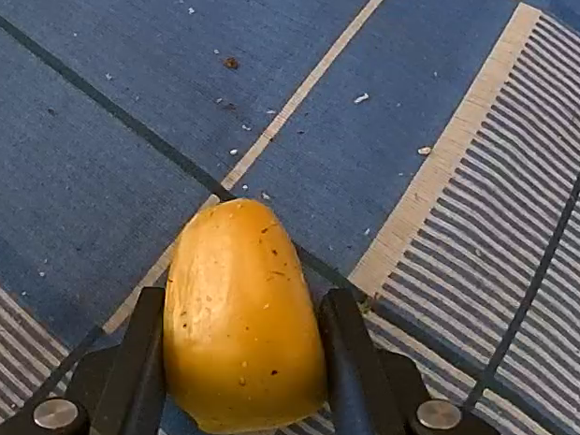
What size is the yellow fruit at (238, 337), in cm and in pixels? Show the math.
Physical size ≈ 4.5 cm
Endpoints: (212, 205), (257, 430)
Apparent size = sqrt((257 - 212)^2 + (430 - 205)^2) = 229 px
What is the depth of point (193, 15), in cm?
15.7
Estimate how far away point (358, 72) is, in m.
0.150
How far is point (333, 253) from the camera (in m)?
0.131
